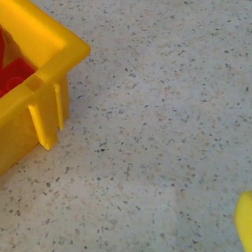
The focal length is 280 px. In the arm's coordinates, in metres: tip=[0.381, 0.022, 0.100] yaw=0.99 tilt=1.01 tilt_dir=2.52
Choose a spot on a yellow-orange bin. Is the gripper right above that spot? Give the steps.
Yellow-orange bin: pixel (7, 136)
Spot straight below the gripper: (87, 236)
Gap right in the picture ≈ -0.044 m
Gap up in the picture ≈ 0.042 m
Picture right, in the arm's axes = (cos(yaw), sin(yaw)) = (cos(0.99), sin(0.99)) = (0.549, 0.836)
Picture up, in the arm's axes = (-sin(yaw), cos(yaw)) = (-0.836, 0.549)
Move = gap right × picture right + gap up × picture up = -0.044 × (0.549, 0.836) + 0.042 × (-0.836, 0.549) = (-0.059, -0.014) m
Target = tip + move = (0.381, 0.022) + (-0.059, -0.014) = (0.322, 0.008) m
Distance to move = √((-0.059)² + (-0.014)²) = 0.061 m
Lined up (within 0.02 m)? 0.061 ≥ 0.02, so no
